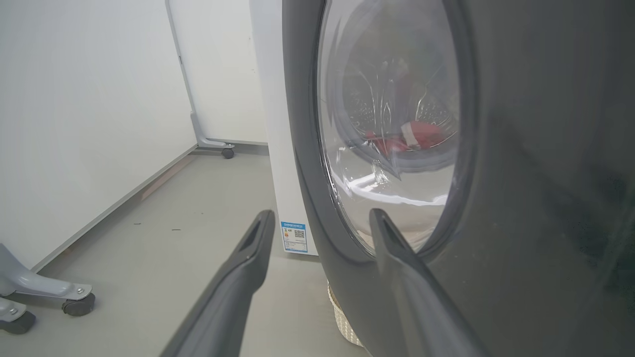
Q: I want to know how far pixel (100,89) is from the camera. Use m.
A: 0.678 m
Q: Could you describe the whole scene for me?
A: Two dark gripper fingers reach toward a front-loading washing machine with a dark grey front and a round, see-through door. Something red and white is visible through the door, and a blue and white label is stuck low on the machine's pale side. To the left are white panels on wheeled feet standing on a plain grey floor.
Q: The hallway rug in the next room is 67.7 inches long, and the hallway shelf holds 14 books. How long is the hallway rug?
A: 67.7 inches
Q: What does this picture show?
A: It shows a robot gripper's view of a front-loading washing machine beside white panels on wheels.
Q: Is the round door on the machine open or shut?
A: It looks shut
